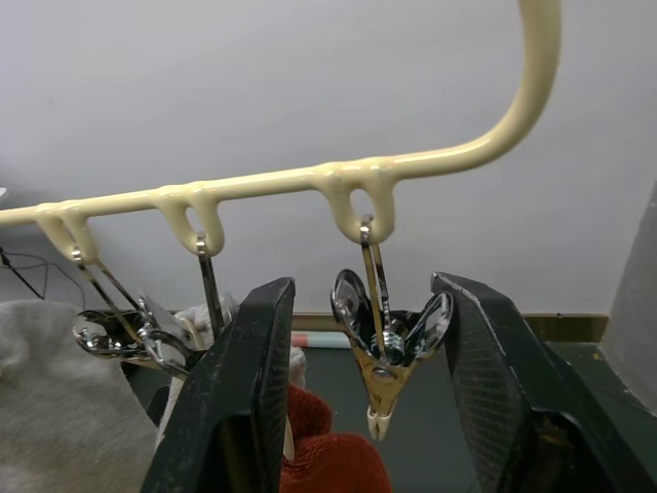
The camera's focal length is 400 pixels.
From the camera's point of view, is pixel 94,346 or pixel 433,166 farther away?
Options: pixel 94,346 | pixel 433,166
pixel 94,346
Report the depth value at pixel 537,21.
Options: 4.6 centimetres | 11.5 centimetres | 2.9 centimetres | 7.3 centimetres
7.3 centimetres
Given 7 centimetres, is pixel 217,224 nearer the camera than that?
Options: No | Yes
No
If you measured straight from pixel 406,172 to pixel 94,346 with a ruler, what would you get?
Options: 10.8 centimetres | 4.9 centimetres
10.8 centimetres
Roughly how far is pixel 217,224 from pixel 537,21 in the actual scene?
Options: 2.8 centimetres | 5.0 centimetres | 9.0 centimetres | 1.6 centimetres
9.0 centimetres
Pixel 378,326 and pixel 442,275: distance?
Options: 2.2 centimetres | 5.2 centimetres | 3.3 centimetres
2.2 centimetres
Estimate the camera's range to pixel 406,172.
Options: 5.8 centimetres | 14.0 centimetres | 9.0 centimetres | 3.7 centimetres
9.0 centimetres
